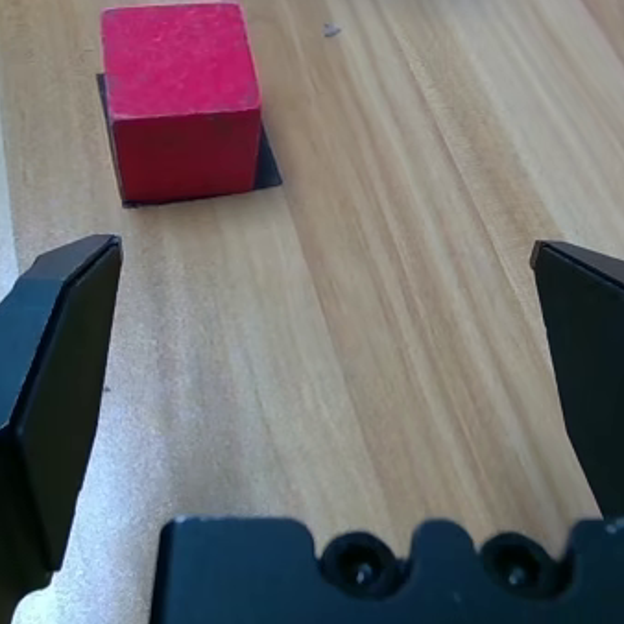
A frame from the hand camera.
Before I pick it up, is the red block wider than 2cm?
yes
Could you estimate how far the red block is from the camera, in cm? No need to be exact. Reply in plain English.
Along the camera's viewing axis, the red block is 19cm out.
